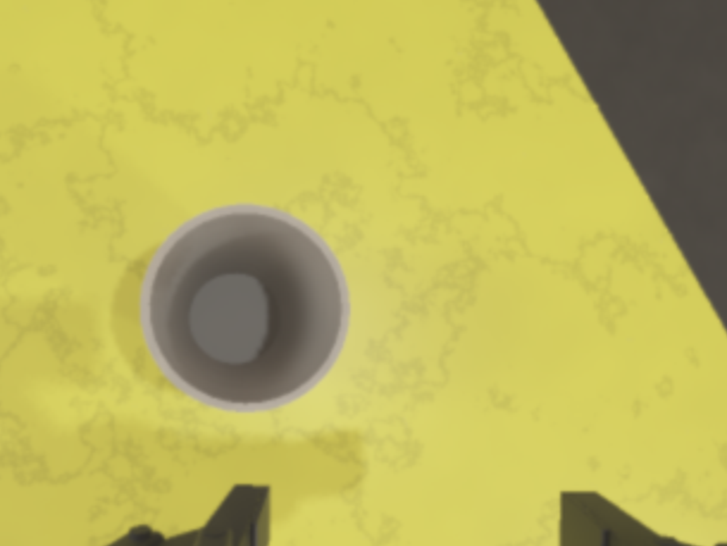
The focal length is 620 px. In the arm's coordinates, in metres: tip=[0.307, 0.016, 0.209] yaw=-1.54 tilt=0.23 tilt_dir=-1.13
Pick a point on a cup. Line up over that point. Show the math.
Cup: at (244, 308)
Spot straight below the gripper: (315, 434)
Gap right in the picture ≈ -0.036 m
Gap up in the picture ≈ 0.062 m
Picture right, in the arm's axes = (cos(yaw), sin(yaw)) = (cos(-1.54), sin(-1.54)) = (0.031, -1.000)
Picture up, in the arm's axes = (-sin(yaw), cos(yaw)) = (1.000, 0.031)
Move = gap right × picture right + gap up × picture up = -0.036 × (0.031, -1.000) + 0.062 × (1.000, 0.031) = (0.061, 0.038) m
Goal = tip + move = (0.307, 0.016) + (0.061, 0.038) = (0.368, 0.054) m
Distance to move = √(0.061² + 0.038²) = 0.072 m
Already lined up (within 0.02 m)? 0.072 ≥ 0.02, so no
